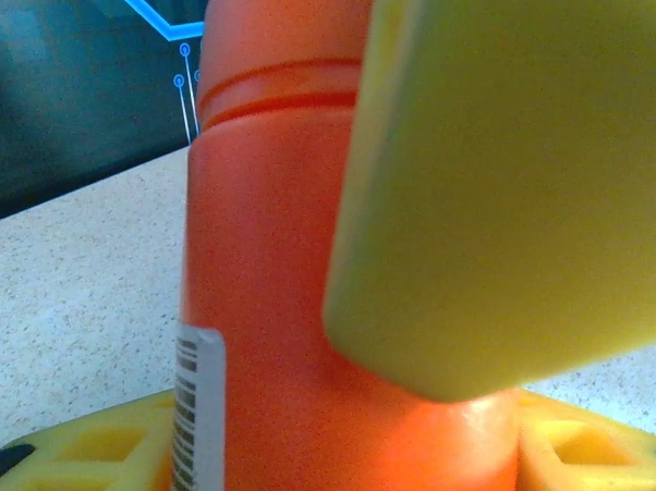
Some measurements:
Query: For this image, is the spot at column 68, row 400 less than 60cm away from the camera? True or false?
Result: True.
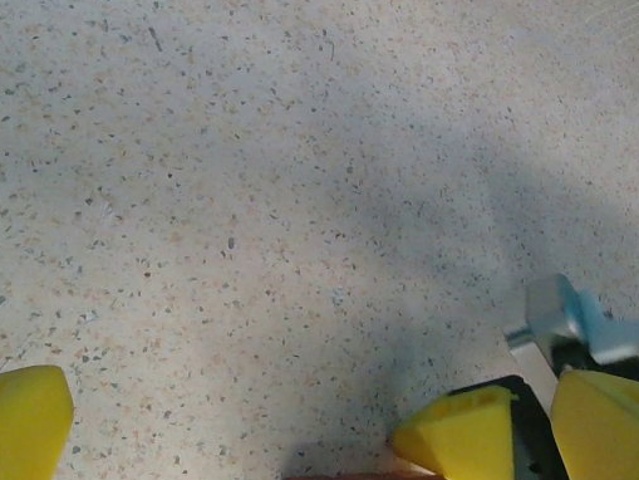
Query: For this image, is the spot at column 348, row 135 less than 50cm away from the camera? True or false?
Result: True.
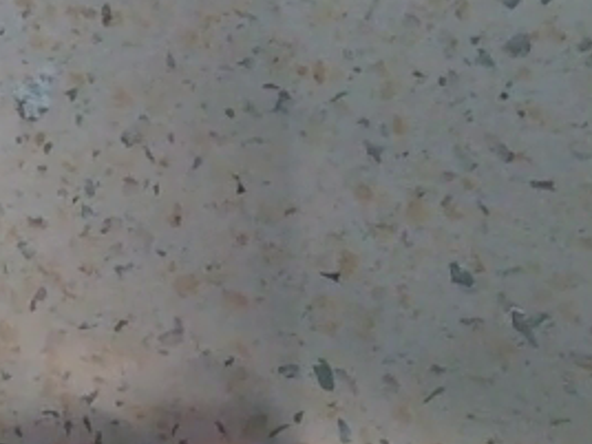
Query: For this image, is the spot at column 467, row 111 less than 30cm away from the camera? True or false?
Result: True.
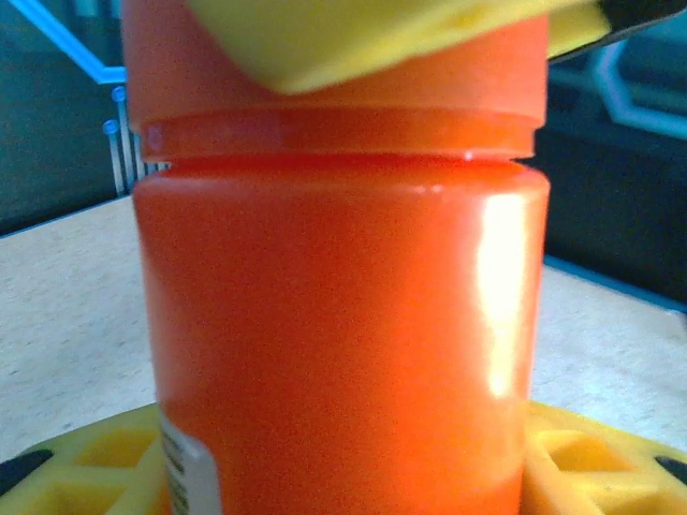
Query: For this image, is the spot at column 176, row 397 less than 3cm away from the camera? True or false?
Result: False.
